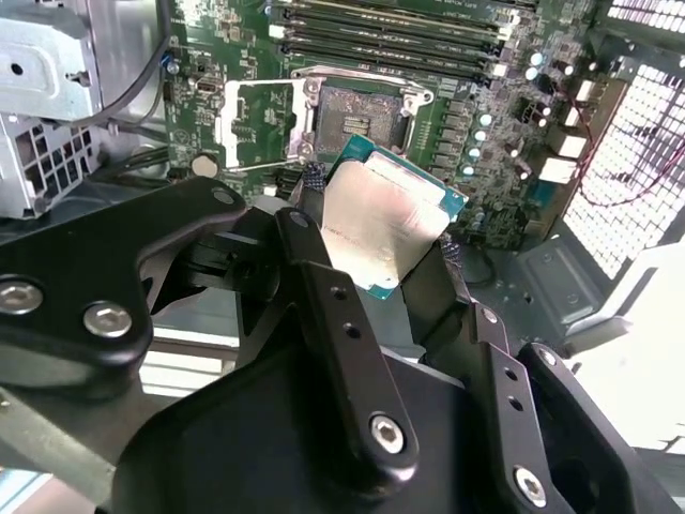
| distance camera to the point at (578, 256) (cm) | 29 |
| the point at (407, 53) vs the point at (94, 186) nearer | point at (407, 53) |
| the point at (180, 137) depth (cm) | 33 |
| the point at (588, 224) observed depth (cm) | 29 |
